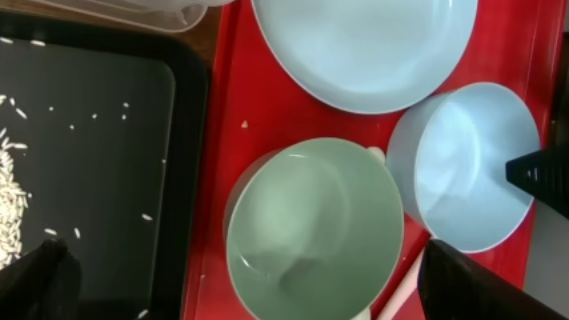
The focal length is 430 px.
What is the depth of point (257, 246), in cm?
29.2
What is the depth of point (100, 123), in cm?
25.5
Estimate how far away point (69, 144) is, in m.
0.250
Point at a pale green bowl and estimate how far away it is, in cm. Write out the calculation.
Pixel: (316, 208)
Endpoints: (227, 259), (402, 215)
Size in the image = √((402 - 227)² + (259 - 215)²) = 180 px
Actual size ≈ 11.7 cm
Depth = focal length · actual size / size in the image = 430 · 11.7 / 180 = 27.9 cm
